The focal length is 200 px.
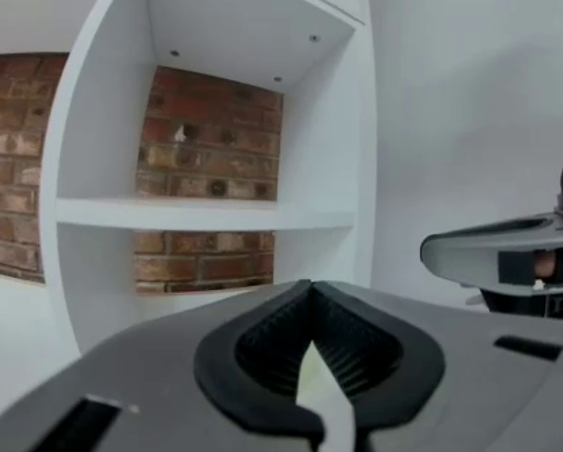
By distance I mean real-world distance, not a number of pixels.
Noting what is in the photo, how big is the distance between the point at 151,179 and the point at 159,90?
0.584 ft

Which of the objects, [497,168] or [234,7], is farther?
[497,168]

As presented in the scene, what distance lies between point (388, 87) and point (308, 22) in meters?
0.45

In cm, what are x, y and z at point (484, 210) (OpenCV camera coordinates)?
(42.5, -1.3, 31.1)

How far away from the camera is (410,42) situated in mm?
370

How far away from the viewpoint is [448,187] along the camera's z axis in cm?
37.9

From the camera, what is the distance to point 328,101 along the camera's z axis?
0.840 feet

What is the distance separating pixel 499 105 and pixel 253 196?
582 mm

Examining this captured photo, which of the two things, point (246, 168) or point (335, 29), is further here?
point (246, 168)

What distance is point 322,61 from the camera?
0.830ft

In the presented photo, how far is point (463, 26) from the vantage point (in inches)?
8.97

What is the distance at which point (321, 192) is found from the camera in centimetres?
29.0

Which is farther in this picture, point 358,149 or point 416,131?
point 416,131

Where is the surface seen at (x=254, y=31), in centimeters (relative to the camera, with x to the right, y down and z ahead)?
(-4.7, -25.9, 20.6)

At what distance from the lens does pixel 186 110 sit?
36.4 centimetres

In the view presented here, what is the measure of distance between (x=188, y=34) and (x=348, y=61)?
23.4 cm

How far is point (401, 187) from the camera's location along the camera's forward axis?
0.49 m

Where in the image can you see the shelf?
[206, 213]
